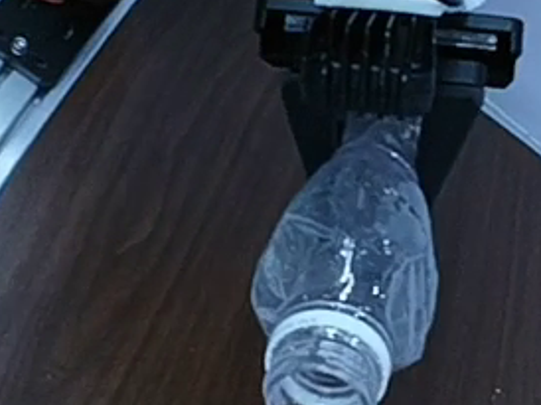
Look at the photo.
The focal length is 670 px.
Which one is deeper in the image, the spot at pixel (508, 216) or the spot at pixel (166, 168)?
The spot at pixel (508, 216), by depth.
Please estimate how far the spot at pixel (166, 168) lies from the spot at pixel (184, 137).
My estimate is 30 mm.
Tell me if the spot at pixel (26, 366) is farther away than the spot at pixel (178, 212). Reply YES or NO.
NO
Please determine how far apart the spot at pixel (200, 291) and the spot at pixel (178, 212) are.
Close to 56 mm.
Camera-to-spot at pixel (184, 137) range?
The camera is 484 mm from the spot at pixel (184, 137).
